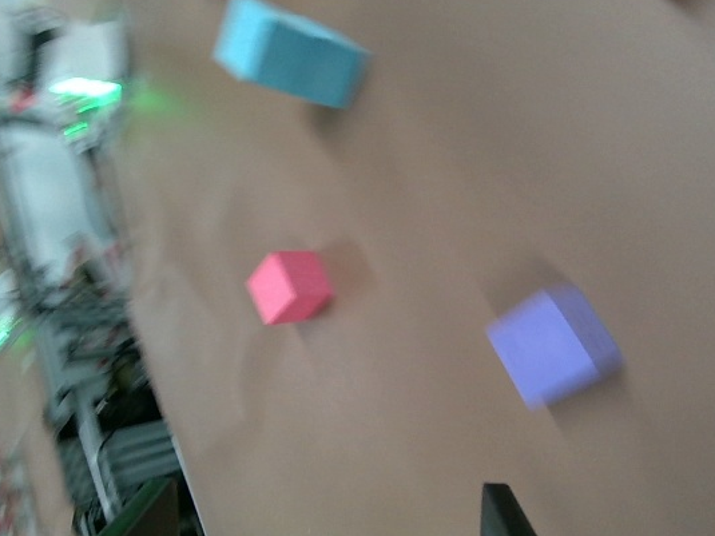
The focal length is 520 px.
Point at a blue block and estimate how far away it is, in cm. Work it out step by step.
Location: (556, 349)
Edges: (508, 370), (597, 319)
Size in pixels = √((597 − 508)² + (370 − 319)²) = 103 px
Actual size ≈ 7.7 cm
Distance = focal length × actual size / size in pixels = 520 × 7.7 / 103 = 38.9 cm
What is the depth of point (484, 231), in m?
0.46
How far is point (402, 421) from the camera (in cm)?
53.8
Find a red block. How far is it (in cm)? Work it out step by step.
Location: (289, 286)
Edges: (254, 300), (323, 272)
Size in pixels = √((323 − 254)² + (300 − 272)²) = 74 px
Actual size ≈ 8.4 cm
Distance = focal length × actual size / size in pixels = 520 × 8.4 / 74 = 59.0 cm
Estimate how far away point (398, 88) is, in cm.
51.1
